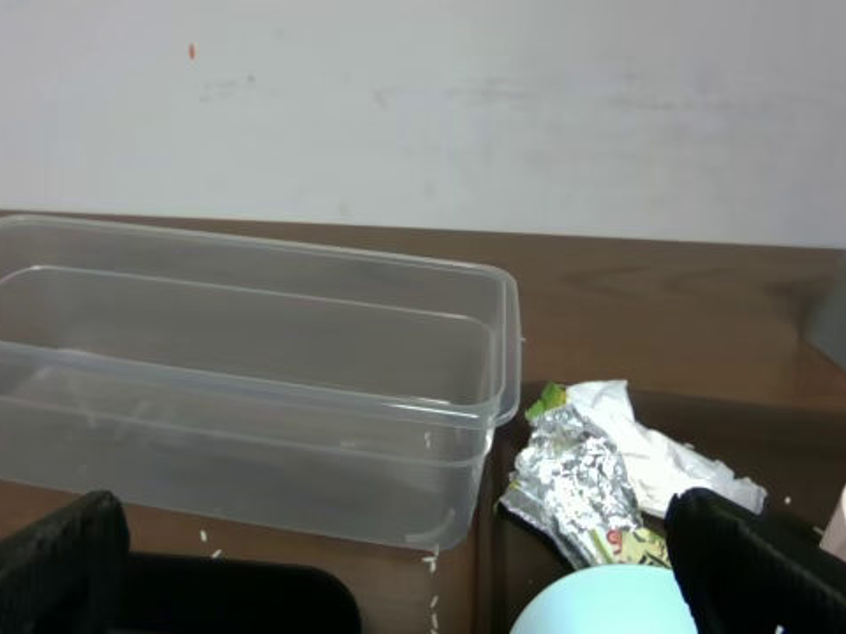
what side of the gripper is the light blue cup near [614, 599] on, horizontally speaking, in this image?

right

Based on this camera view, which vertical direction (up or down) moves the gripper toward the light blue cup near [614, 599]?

down

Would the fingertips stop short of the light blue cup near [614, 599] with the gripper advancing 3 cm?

yes

